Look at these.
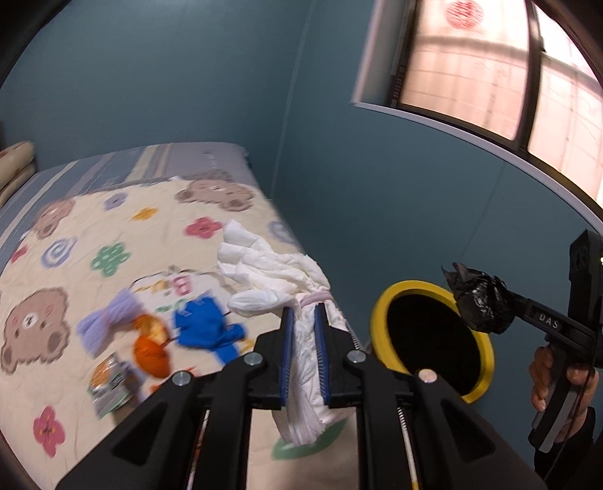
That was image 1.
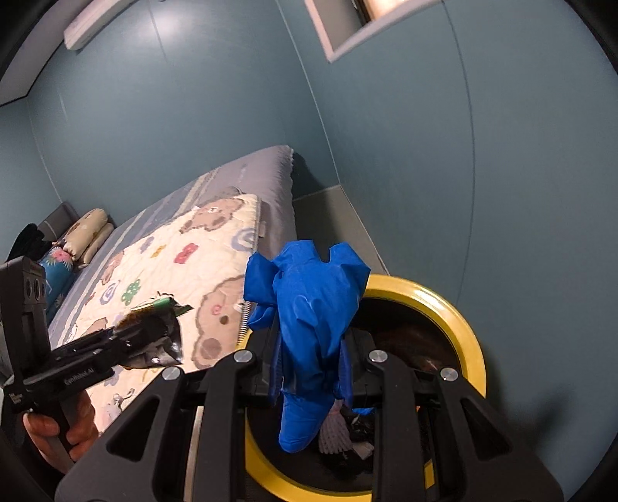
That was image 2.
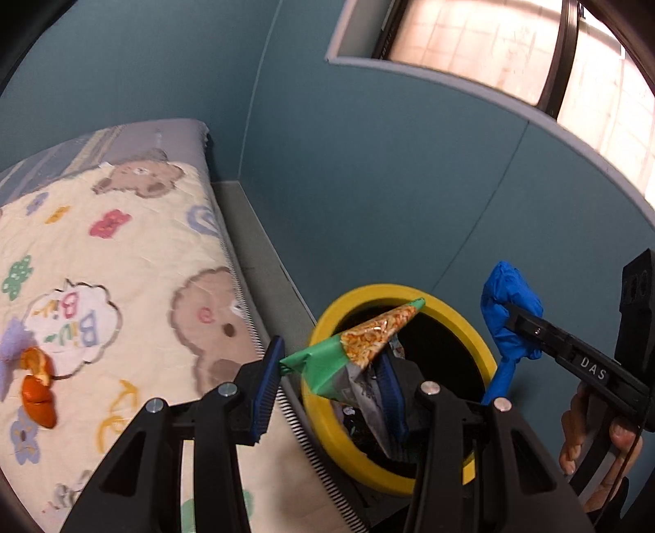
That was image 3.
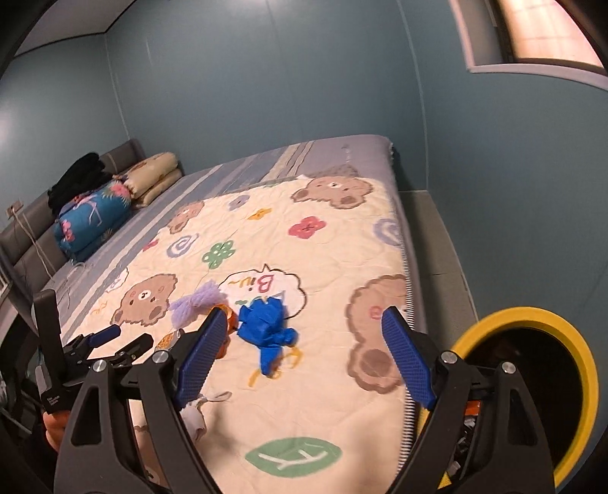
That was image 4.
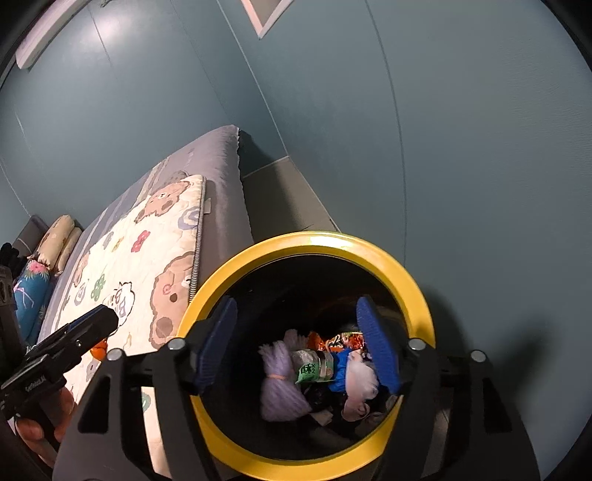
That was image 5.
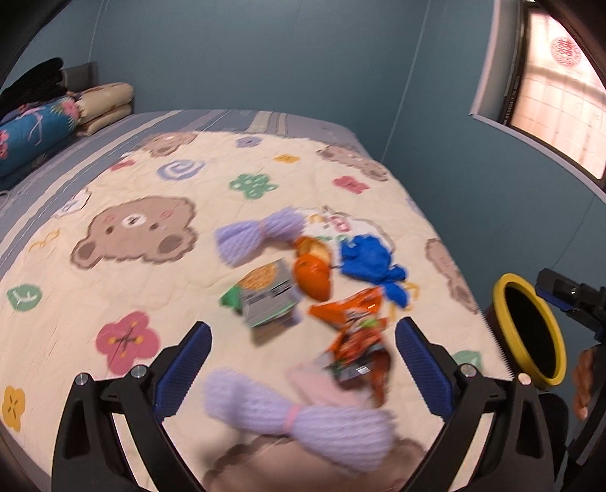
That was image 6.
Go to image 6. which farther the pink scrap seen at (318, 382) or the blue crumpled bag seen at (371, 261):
The blue crumpled bag
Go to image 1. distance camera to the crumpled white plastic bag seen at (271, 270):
0.149 meters
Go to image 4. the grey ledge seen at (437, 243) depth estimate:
1.113 meters
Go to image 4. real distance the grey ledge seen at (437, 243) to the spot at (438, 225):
0.169 meters
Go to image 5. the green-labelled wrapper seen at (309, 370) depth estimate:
0.306 meters
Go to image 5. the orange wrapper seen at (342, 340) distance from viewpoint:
0.345 meters
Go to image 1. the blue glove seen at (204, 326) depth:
0.283 meters
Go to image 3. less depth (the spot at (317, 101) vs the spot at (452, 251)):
The spot at (452, 251)
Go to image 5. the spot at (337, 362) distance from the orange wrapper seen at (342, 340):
0.040 meters
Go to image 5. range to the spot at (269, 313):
0.319 meters
